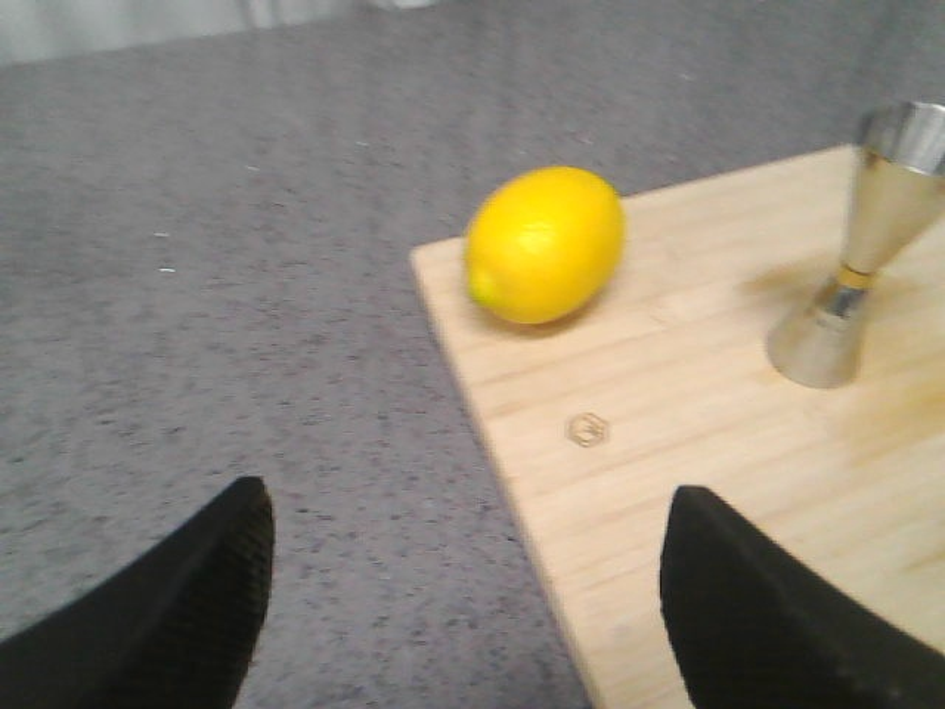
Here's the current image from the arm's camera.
Grasp planning: width of the lemon at (x=545, y=244) in mm? about 71 mm
What depth does the camera see the jigger at (x=863, y=250) at in mm? about 275 mm
What's the camera's distance to the lemon at (x=545, y=244) in mm? about 300 mm
